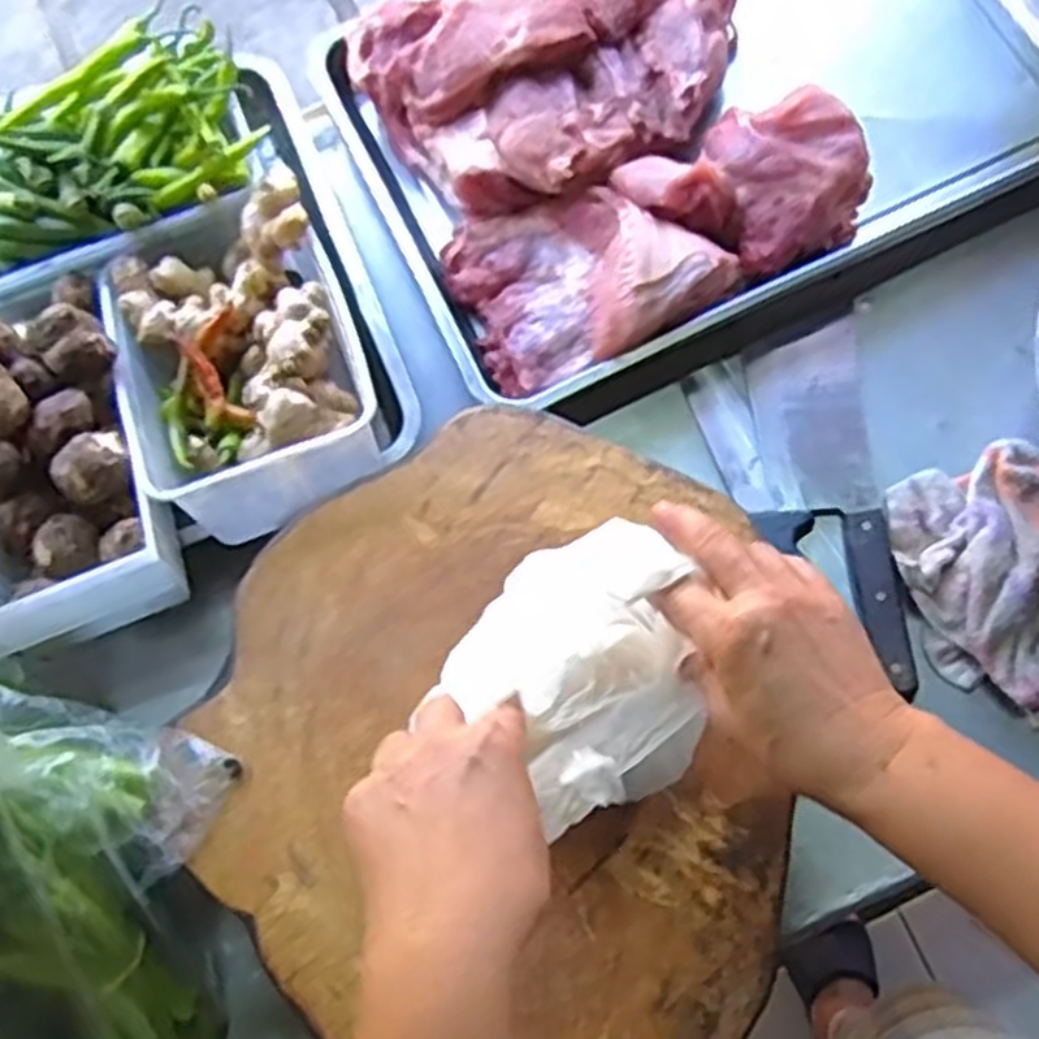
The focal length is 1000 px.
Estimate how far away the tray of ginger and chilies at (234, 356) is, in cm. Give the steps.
Opposite edges: (151, 240), (281, 526)
Actual span ≈ 22.0 cm
Apparent span = √((281 - 151)² + (526 - 240)²) = 314 px
Distance = focal length × actual span / apparent span = 1000 × 22.0 / 314 = 70.1 cm
